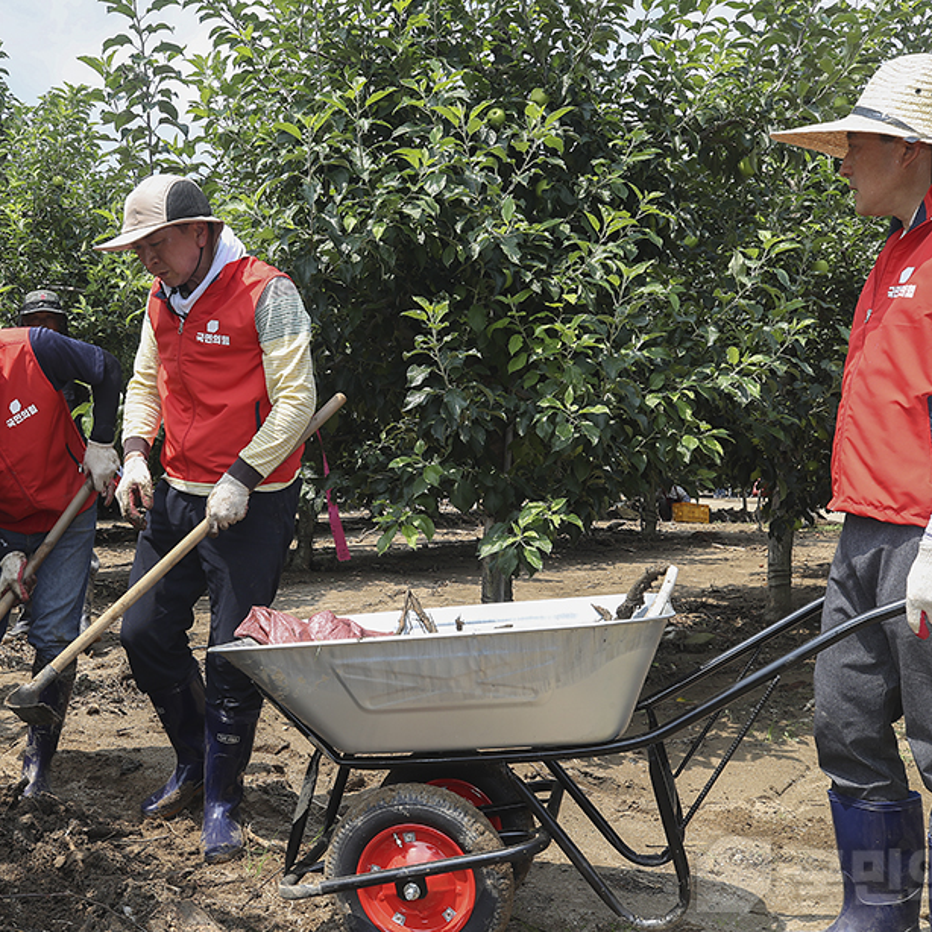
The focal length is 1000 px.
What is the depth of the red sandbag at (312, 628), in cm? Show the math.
Opposite edges: (240, 624), (390, 634)
True size ≈ 39.2 cm
Size in pixels = √((390 − 240)² + (634 − 624)²) = 150 px
Distance from the camera = focal length × true size ÷ size in pixels = 1000 × 39.2 ÷ 150 = 261.3 cm
